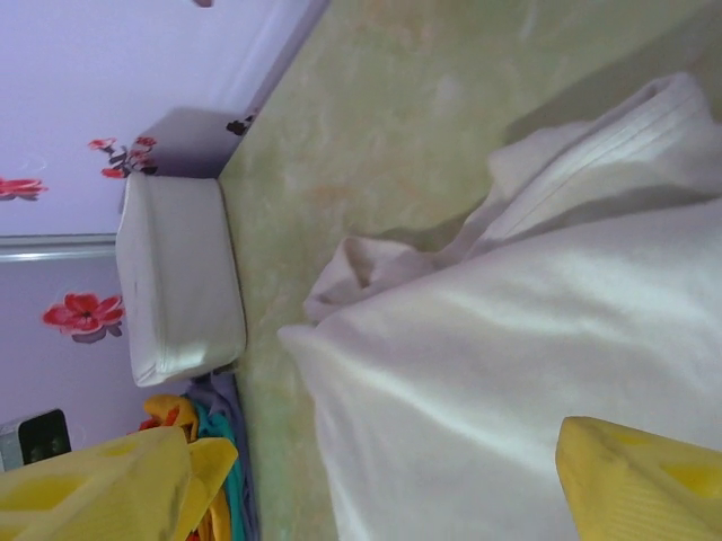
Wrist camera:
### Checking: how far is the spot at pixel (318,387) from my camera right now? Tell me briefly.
Estimated at 0.265 m.

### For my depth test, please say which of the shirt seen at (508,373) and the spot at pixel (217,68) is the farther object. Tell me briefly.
Looks like the spot at pixel (217,68).

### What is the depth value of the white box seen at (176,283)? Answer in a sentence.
It's 0.462 m away.

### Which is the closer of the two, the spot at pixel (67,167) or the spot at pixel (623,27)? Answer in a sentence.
The spot at pixel (623,27) is nearer the lens.

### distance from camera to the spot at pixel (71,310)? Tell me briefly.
Estimated at 0.719 m.

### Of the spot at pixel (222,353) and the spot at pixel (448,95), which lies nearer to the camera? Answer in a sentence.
I'd say the spot at pixel (448,95).

